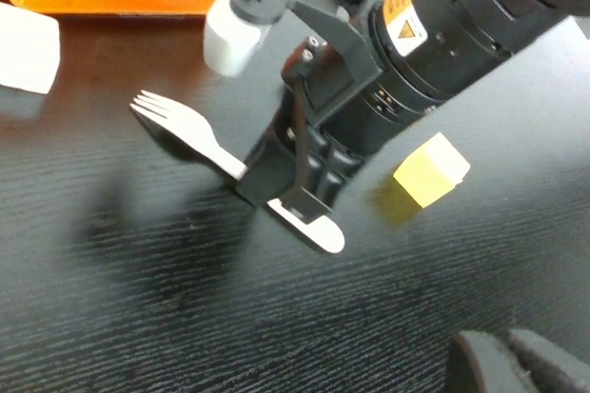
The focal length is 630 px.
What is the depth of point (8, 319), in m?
0.30
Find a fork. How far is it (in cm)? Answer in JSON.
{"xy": [172, 115], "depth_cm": 41.7}
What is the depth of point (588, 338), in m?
0.53
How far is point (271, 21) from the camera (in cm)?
27.7
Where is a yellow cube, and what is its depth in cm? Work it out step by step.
Location: (434, 168)
Opposite edges: (409, 192), (455, 150)
Size in the image = √((455 − 409)² + (192 − 150)²) = 62 px
Actual size ≈ 4.8 cm
Depth = focal length × actual size ÷ size in the image = 630 × 4.8 ÷ 62 = 48.8 cm
